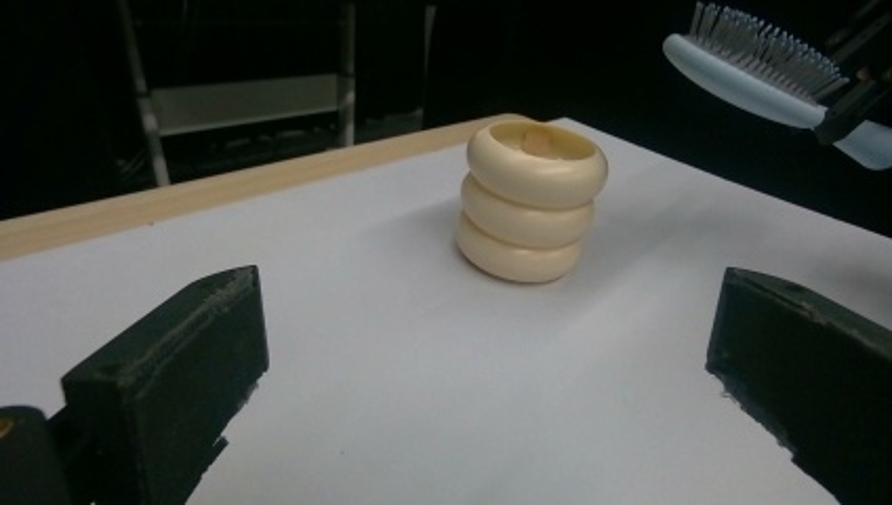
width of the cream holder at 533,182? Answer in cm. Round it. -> About 10 cm
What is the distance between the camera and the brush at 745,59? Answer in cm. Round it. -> About 27 cm
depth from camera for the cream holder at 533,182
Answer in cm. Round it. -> About 30 cm
